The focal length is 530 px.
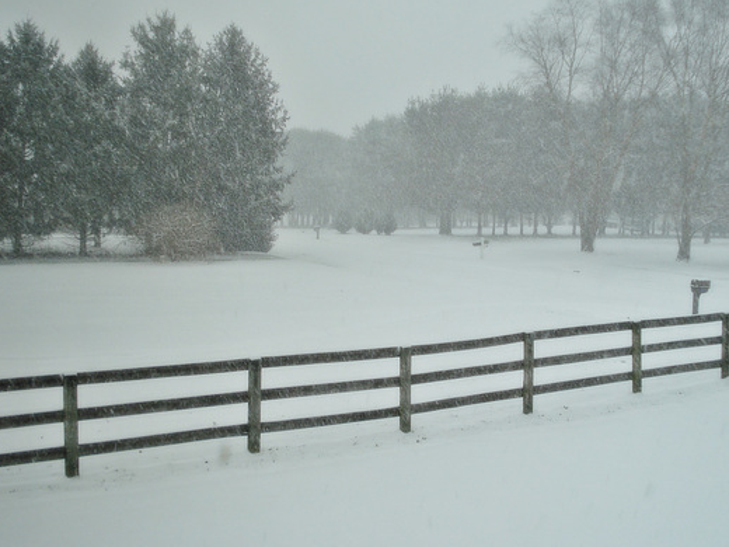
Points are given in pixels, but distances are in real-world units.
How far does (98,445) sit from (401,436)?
3656 millimetres

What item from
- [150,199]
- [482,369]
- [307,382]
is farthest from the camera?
[150,199]

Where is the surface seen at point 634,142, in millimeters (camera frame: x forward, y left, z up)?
(42440, -22393, 10867)

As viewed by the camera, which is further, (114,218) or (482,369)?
(114,218)

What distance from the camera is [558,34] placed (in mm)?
37712

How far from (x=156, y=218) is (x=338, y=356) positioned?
79.7 ft

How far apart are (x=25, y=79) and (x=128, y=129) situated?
21.6ft

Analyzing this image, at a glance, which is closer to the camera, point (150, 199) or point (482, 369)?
point (482, 369)

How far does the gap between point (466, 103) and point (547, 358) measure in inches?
2276

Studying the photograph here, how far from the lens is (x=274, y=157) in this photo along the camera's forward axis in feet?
114

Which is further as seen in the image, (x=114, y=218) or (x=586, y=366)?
(x=114, y=218)

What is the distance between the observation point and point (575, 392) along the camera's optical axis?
365 inches

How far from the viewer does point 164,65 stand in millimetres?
32206

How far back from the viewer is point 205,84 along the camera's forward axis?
108 ft

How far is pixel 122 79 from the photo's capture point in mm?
32791

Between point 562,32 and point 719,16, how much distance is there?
10.3m

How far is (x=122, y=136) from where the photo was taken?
31221mm

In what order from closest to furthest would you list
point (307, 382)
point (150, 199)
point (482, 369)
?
1. point (482, 369)
2. point (307, 382)
3. point (150, 199)

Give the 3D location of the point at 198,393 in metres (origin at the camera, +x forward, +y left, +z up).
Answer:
(9.75, 2.99, -2.16)

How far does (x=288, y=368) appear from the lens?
1108 centimetres

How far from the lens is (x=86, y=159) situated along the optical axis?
31.7m

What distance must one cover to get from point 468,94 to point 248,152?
39.5 metres

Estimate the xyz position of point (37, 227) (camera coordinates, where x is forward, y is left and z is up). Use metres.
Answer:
(31.13, 18.59, 2.60)
